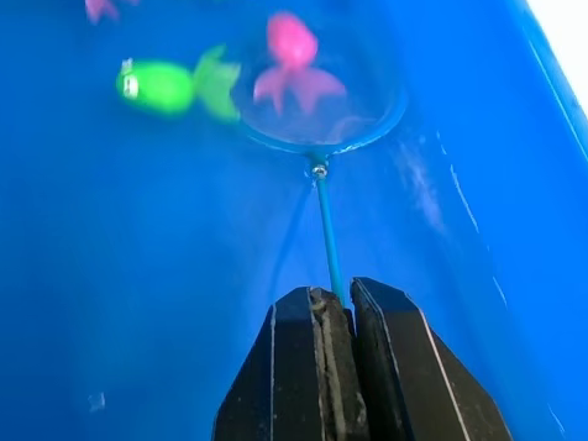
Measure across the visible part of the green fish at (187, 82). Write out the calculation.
Real size ≈ 3.9 cm
Edge pixels: (117, 81), (234, 84)
Apparent size = √((234 − 117)² + (84 − 81)²) = 117 px
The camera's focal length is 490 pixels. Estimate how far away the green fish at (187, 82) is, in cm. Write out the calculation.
Depth = focal length × real size ÷ apparent size = 490 × 3.9 ÷ 117 = 16.3 cm
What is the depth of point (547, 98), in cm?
14.4
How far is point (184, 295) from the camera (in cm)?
15.0
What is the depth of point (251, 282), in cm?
15.4
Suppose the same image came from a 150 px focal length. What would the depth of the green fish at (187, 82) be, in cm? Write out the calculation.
Depth = focal length × real size ÷ apparent size = 150 × 3.9 ÷ 117 = 5.0 cm
